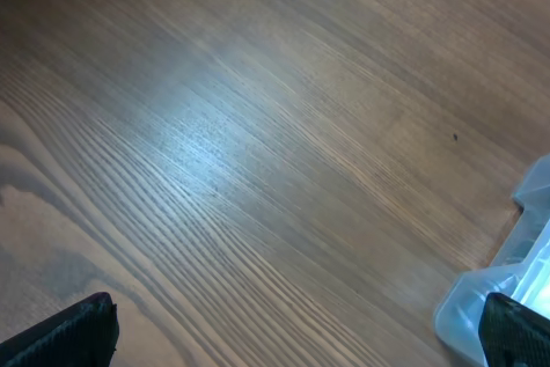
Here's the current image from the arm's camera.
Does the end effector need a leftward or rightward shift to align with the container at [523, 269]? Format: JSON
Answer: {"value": "right"}
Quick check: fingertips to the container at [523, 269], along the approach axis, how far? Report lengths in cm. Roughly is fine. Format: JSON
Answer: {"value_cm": 16}
